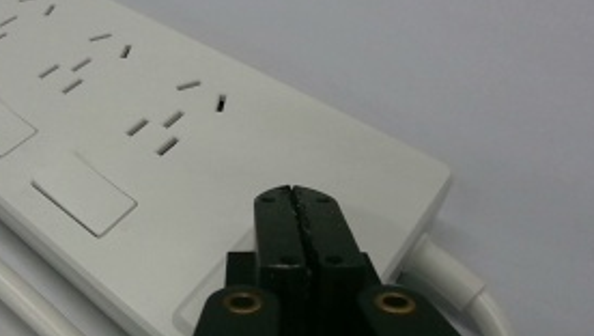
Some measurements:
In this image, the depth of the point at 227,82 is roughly 151mm.
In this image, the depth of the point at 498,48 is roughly 211mm.
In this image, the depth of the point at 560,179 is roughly 165mm.
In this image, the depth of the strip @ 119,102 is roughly 143mm.
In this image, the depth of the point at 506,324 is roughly 121mm.
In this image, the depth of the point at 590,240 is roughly 150mm.
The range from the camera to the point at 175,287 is 105mm.
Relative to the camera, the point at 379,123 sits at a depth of 179mm.
